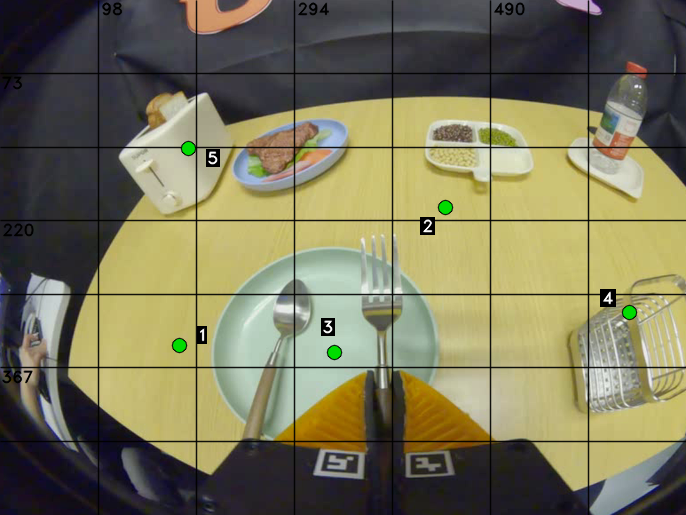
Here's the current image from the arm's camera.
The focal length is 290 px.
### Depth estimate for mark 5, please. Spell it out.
Fourteen inches

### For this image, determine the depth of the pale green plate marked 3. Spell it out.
Nine inches

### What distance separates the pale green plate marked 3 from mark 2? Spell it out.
Nine inches

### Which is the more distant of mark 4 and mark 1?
Mark 1

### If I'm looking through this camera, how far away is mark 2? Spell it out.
Thirteen inches

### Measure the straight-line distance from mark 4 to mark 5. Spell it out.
Twenty-one inches

